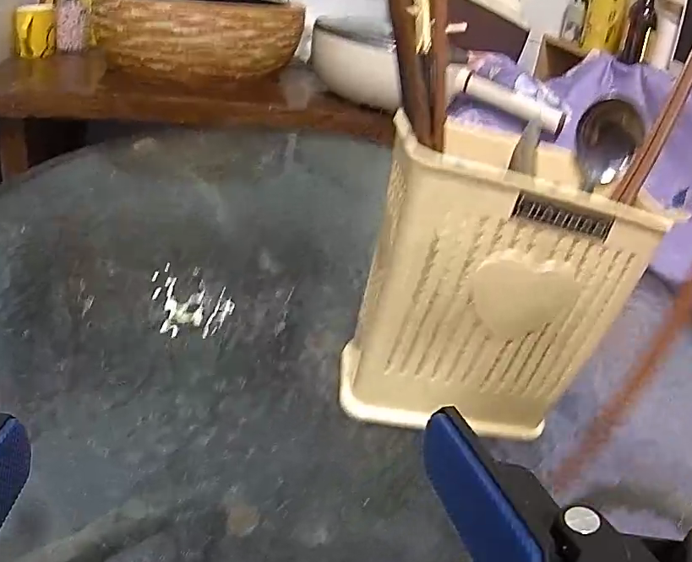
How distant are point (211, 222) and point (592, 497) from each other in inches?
14.52

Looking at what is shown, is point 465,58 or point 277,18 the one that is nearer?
point 277,18

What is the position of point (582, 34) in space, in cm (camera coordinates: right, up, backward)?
(64.7, 61.4, -113.6)

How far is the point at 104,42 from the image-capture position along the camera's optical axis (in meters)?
0.72

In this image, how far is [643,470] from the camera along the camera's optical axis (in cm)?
30.6

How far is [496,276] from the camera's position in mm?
235

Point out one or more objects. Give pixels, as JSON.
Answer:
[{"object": "round glass worktop", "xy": [145, 377]}]

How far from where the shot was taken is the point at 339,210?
51.3 centimetres

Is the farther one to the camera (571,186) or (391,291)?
(571,186)

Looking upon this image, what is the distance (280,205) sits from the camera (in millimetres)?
495

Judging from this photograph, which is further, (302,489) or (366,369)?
(366,369)

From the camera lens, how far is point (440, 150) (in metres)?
0.26

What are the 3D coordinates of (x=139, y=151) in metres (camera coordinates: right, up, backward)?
(-0.226, 0.146, -0.533)

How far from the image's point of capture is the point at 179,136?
59.4 cm

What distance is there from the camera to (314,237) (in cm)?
45.6

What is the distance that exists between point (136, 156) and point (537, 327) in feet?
1.48

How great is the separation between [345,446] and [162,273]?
0.19 metres
